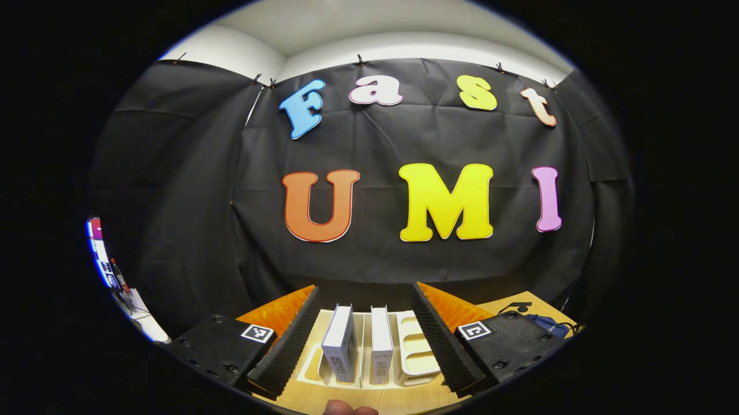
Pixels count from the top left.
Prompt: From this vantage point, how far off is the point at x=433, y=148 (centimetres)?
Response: ~53.3 centimeters.

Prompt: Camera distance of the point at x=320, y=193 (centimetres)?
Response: ~57.0 centimeters.

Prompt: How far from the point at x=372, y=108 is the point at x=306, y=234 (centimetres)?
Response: ~54.3 centimeters.

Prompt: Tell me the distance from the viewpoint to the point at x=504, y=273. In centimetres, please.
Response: ~48.6 centimeters.

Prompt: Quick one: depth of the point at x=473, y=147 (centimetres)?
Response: ~51.8 centimeters.

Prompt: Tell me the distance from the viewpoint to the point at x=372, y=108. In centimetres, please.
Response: ~54.6 centimeters.

